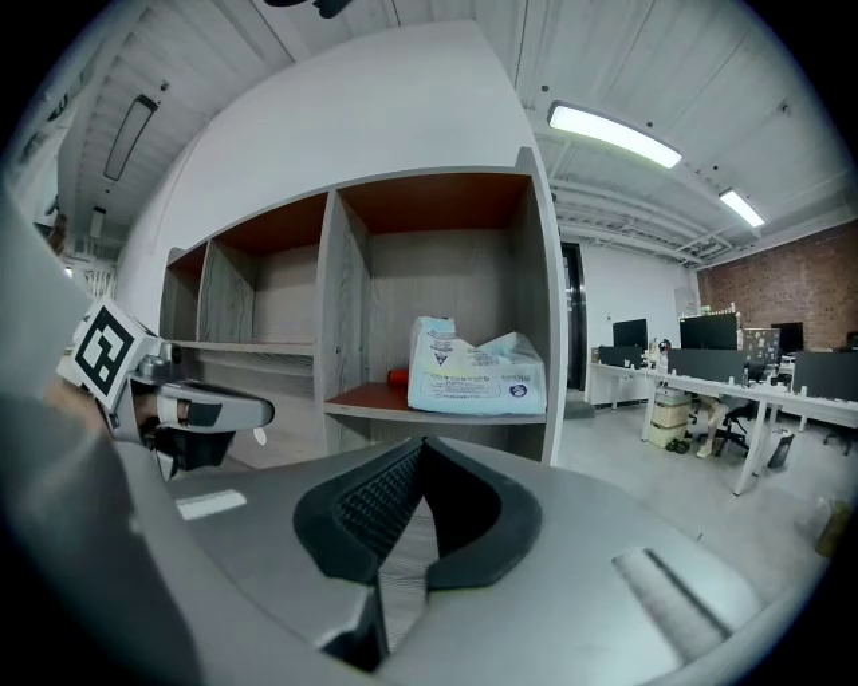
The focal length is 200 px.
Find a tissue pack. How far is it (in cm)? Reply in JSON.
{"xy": [472, 373], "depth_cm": 19.1}
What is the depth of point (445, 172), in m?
0.193
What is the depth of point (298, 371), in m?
0.354
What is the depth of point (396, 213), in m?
0.273
